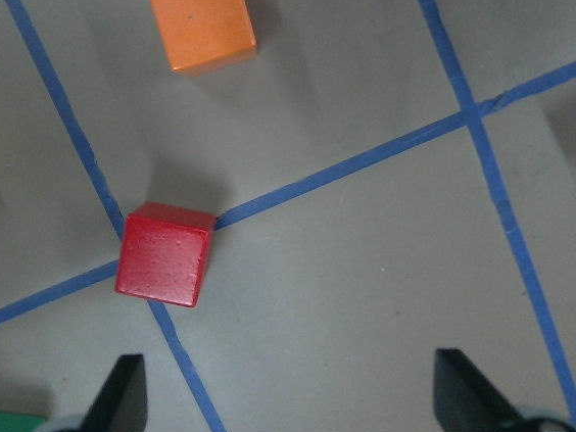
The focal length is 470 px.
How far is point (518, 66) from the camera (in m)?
0.305
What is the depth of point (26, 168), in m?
0.320
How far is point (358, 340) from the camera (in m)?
0.336
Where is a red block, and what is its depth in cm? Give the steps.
Location: (165, 239)
Endpoints: (122, 244), (205, 261)
Apparent span = √((205 - 122)² + (261 - 244)²) = 85 px
Actual span ≈ 5.0 cm
Distance = focal length · actual span / apparent span = 470 · 5.0 / 85 = 27.6 cm
